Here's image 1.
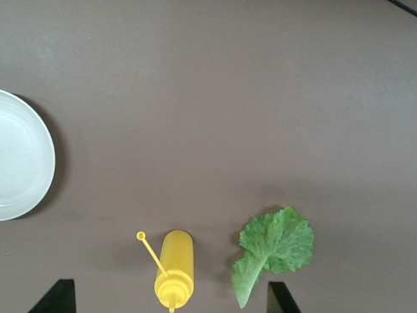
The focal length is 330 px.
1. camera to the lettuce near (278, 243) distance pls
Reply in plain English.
The lettuce near (278, 243) sits about 50.9 centimetres away.
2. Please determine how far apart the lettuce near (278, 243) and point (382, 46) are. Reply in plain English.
The distance is about 33.2 centimetres.
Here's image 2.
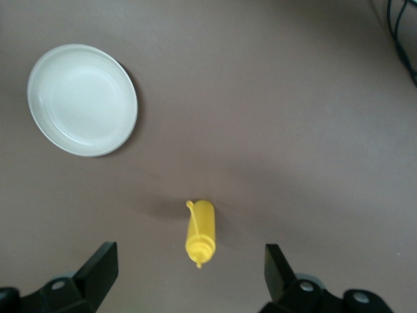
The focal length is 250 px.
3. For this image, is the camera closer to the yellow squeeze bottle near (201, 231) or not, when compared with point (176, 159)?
Yes.
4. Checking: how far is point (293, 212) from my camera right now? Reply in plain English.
It's roughly 53.8 centimetres from the lens.
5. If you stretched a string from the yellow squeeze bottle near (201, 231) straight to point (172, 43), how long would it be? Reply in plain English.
That's roughly 33.6 centimetres.
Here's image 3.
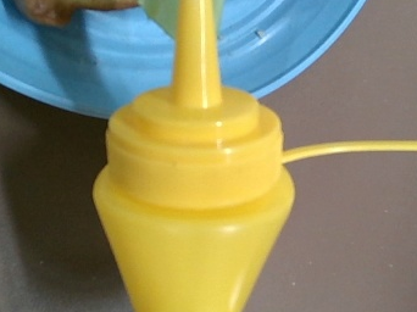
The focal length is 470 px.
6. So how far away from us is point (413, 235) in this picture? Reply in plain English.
Roughly 31.8 centimetres from the viewpoint.
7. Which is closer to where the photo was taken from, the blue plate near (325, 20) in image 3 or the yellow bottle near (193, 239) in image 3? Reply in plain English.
That's the yellow bottle.
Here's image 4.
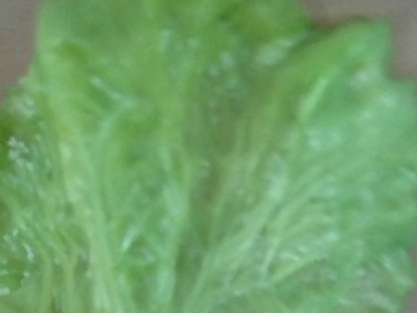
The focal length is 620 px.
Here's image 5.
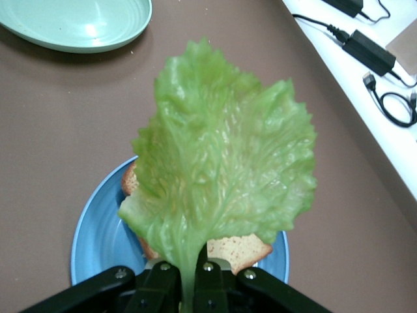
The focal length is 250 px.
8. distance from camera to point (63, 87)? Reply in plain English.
Looks like 28.5 centimetres.
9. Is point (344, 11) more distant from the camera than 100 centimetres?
No.
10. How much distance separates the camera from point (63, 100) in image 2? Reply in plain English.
Depth: 47.5 centimetres.
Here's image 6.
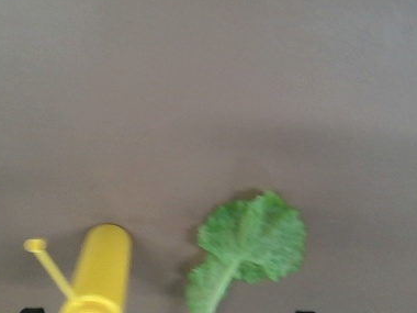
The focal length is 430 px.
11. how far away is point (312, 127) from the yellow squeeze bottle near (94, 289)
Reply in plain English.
It's about 26.9 centimetres.
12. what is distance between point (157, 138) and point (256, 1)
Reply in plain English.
Around 16.5 centimetres.
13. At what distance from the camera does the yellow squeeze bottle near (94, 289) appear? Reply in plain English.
The yellow squeeze bottle near (94, 289) sits about 33.8 centimetres away.
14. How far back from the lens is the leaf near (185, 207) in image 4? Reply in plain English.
I'd estimate 12.2 centimetres.
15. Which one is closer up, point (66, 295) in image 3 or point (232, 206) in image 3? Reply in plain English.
point (232, 206) in image 3
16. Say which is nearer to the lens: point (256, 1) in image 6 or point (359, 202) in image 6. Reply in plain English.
point (256, 1) in image 6
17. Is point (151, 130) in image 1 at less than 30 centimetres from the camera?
No.
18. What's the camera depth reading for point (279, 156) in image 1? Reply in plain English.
Approximately 51.3 centimetres.
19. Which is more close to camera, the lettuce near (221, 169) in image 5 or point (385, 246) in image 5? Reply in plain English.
The nearer one is the lettuce near (221, 169) in image 5.
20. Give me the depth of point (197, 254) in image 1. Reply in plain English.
About 52.9 centimetres from the camera.
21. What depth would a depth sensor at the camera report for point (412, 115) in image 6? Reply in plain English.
That's 46.1 centimetres.
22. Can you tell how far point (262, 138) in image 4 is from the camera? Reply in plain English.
Maybe 12.2 centimetres.
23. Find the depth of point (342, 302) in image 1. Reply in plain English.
55.4 centimetres or so.
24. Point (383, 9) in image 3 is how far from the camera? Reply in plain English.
Looks like 23.5 centimetres.
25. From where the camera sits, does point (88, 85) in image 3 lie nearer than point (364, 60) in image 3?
Yes.
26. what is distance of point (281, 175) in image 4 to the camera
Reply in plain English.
Close to 12.4 centimetres.
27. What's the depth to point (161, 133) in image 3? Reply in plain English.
9.2 centimetres.
